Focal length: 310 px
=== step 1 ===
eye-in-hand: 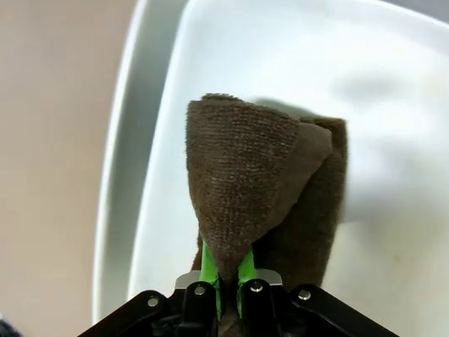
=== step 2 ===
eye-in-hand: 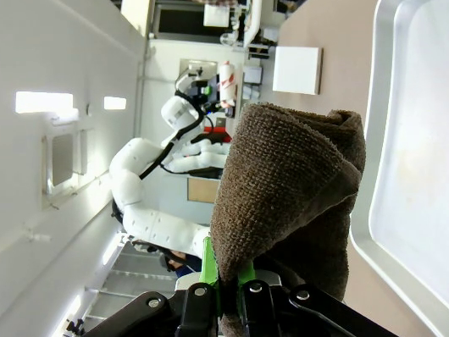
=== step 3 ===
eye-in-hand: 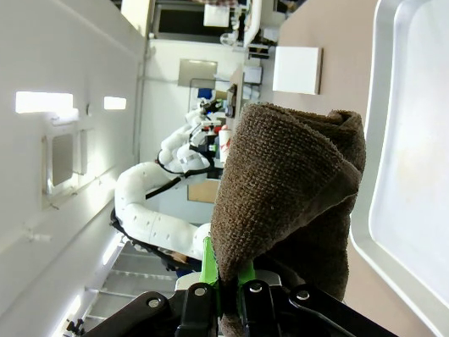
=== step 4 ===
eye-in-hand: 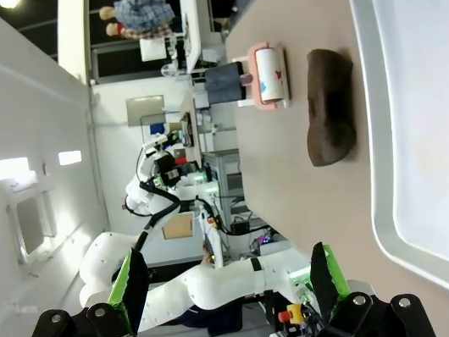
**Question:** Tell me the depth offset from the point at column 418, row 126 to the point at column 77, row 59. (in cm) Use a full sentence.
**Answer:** The point at column 77, row 59 is more remote from the camera than the point at column 418, row 126 by 506.4 cm.

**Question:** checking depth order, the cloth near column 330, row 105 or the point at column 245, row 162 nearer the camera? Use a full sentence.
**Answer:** Of the cloth near column 330, row 105 and the point at column 245, row 162, the camera is closer to the cloth near column 330, row 105.

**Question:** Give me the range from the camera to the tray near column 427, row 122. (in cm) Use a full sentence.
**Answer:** The depth of the tray near column 427, row 122 is 27.6 cm.

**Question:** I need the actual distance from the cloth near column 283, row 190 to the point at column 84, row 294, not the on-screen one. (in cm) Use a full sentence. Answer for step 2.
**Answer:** The Euclidean distance from the cloth near column 283, row 190 to the point at column 84, row 294 measures 436.3 cm.

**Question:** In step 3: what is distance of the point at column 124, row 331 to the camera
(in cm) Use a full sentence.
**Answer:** The distance between the lens and the point at column 124, row 331 is 9.1 cm.

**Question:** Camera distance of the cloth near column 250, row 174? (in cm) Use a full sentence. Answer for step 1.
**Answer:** From the lens, the cloth near column 250, row 174 is about 12.1 cm away.

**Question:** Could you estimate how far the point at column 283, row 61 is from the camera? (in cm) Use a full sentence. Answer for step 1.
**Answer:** The point at column 283, row 61 is at a depth of 15.5 cm.

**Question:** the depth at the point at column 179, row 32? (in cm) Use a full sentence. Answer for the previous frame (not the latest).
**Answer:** The estimated depth of the point at column 179, row 32 from the camera is 597.2 cm.

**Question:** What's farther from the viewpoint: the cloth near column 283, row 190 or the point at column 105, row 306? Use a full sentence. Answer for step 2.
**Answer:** Given the cloth near column 283, row 190 and the point at column 105, row 306, the farther one from the lens is the point at column 105, row 306.

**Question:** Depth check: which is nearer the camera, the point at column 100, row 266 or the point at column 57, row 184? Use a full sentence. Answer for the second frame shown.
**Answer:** Looking at the point at column 100, row 266 and the point at column 57, row 184, what sits nearer the lens is the point at column 57, row 184.

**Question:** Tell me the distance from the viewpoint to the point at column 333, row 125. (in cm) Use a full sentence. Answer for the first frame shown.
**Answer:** The point at column 333, row 125 has a depth from the camera of 14.9 cm.

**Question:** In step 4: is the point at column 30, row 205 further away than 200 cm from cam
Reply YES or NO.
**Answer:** YES

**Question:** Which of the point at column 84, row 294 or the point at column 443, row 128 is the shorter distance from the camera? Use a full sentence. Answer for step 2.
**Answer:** Between the point at column 84, row 294 and the point at column 443, row 128, the one more in the foreground is the point at column 443, row 128.

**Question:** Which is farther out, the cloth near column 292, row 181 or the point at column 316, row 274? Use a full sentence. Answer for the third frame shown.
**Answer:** Measured from the camera, the farther of the cloth near column 292, row 181 and the point at column 316, row 274 is the point at column 316, row 274.

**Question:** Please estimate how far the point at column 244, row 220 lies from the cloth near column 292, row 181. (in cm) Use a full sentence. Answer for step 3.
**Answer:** The cloth near column 292, row 181 lies at a distance from the point at column 244, row 220 of about 2.5 cm.

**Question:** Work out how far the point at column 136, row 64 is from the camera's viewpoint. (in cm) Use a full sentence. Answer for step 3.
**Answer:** Seen from the camera, the point at column 136, row 64 lies at a depth of 559.6 cm.

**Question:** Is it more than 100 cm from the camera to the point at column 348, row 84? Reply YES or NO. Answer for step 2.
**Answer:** NO

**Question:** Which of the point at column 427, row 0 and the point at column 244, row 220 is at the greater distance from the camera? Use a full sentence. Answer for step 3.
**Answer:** Measured from the camera, the farther of the point at column 427, row 0 and the point at column 244, row 220 is the point at column 427, row 0.

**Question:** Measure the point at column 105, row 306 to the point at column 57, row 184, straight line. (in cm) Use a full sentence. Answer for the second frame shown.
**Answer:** The distance from the point at column 105, row 306 to the point at column 57, row 184 is 191.4 cm.

